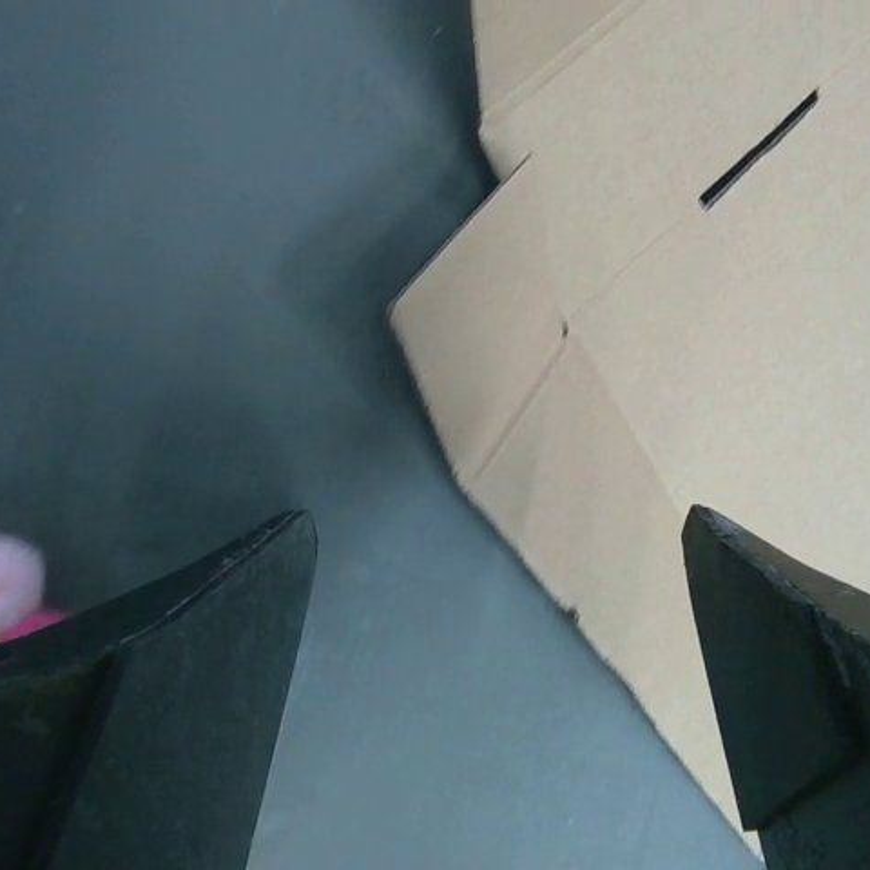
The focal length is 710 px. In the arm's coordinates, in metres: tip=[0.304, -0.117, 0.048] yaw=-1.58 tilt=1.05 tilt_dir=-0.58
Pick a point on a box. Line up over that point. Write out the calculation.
Box: pixel (754, 285)
Spot straight below the gripper: (403, 509)
Error right in the picture ≈ 0.127 m
Error up in the picture ≈ 0.064 m
Picture right, in the arm's axes = (cos(yaw), sin(yaw)) = (cos(-1.58), sin(-1.58)) = (-0.009, -1.000)
Picture up, in the arm's axes = (-sin(yaw), cos(yaw)) = (1.000, -0.009)
Move = error right × picture right + error up × picture up = 0.127 × (-0.009, -1.000) + 0.064 × (1.000, -0.009) = (0.063, -0.128) m
Goal = tip + move = (0.304, -0.117) + (0.063, -0.128) = (0.367, -0.245) m
Length of the move = √(0.063² + (-0.128)²) = 0.143 m
Lined up already (within 0.02 m)? 0.143 ≥ 0.02, so no
